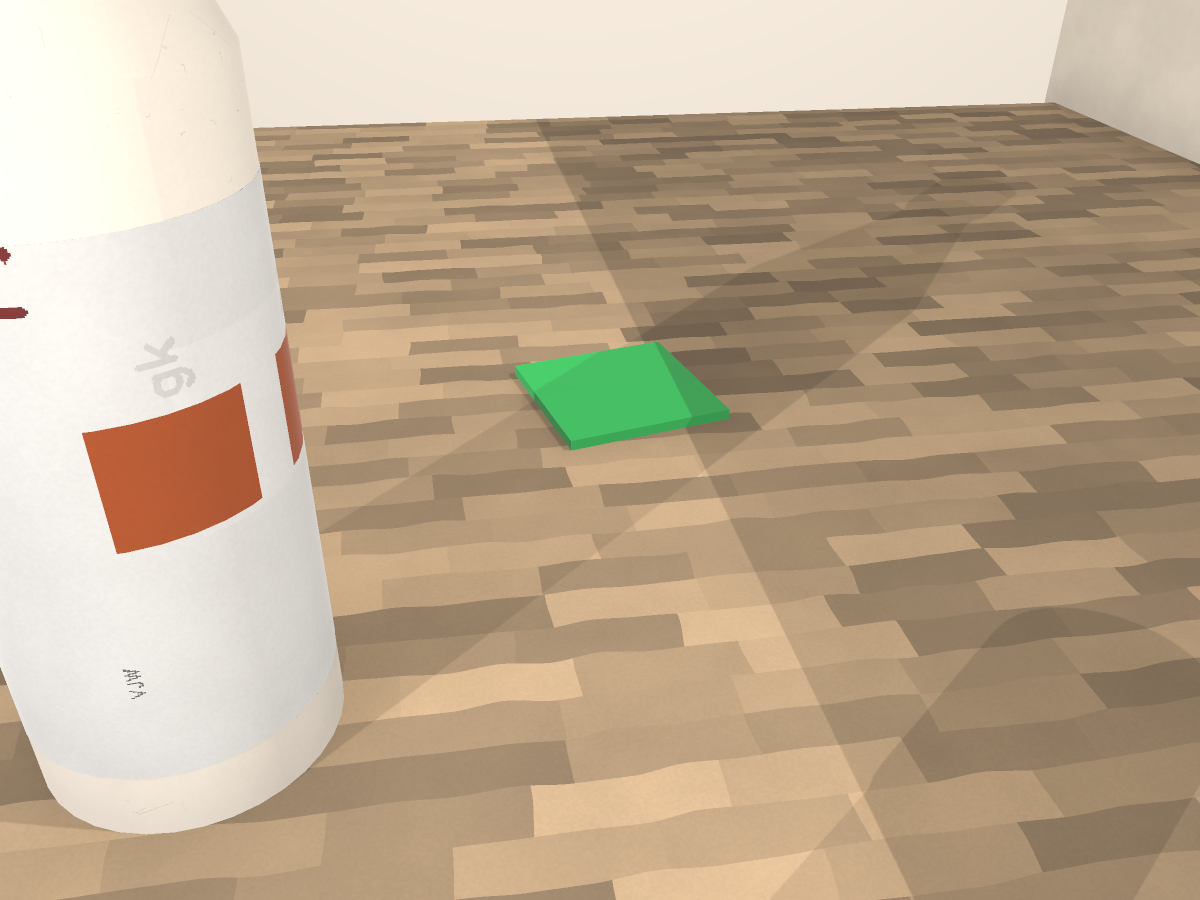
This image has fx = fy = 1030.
the camera and the tile near (618, 395) more than 10 centimeters apart? -> Yes.
Which would the camera see as farther away: point (192, 438) or point (219, 730)? Reply in plain English. -> Comparing how far point (192, 438) and point (219, 730) are from the camera, the farther is point (219, 730).
Compute the depth of point (413, 415) in camera coordinates. Reply in plain English. -> From the lens, point (413, 415) is about 33.3 centimeters away.
